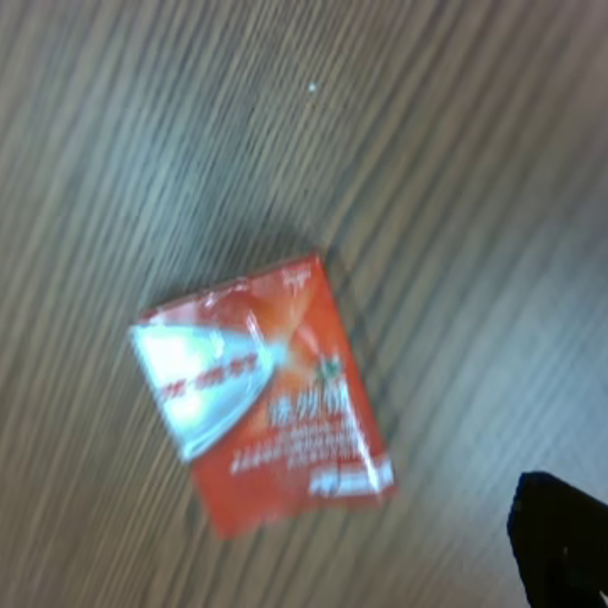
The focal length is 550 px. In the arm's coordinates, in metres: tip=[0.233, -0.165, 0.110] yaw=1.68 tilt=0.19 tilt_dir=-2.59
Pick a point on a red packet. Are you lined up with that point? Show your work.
Red packet: pixel (244, 352)
Where the gripper would land: (265, 338)
Error right in the image ≈ -0.008 m
Error up in the image ≈ -0.005 m
Image right, in the arm's axes = (cos(yaw), sin(yaw)) = (cos(1.68), sin(1.68)) = (-0.109, 0.994)
Image up, in the arm's axes = (-sin(yaw), cos(yaw)) = (-0.994, -0.109)
Move = error right × image right + error up × image up = -0.008 × (-0.109, 0.994) + (-0.005) × (-0.994, -0.109) = (0.006, -0.007) m
New position = tip + move = (0.233, -0.165) + (0.006, -0.007) = (0.239, -0.172) m
Length of the move = √(0.006² + (-0.007)²) = 0.009 m
Lined up (within 0.02 m)? 0.009 < 0.02, so yes
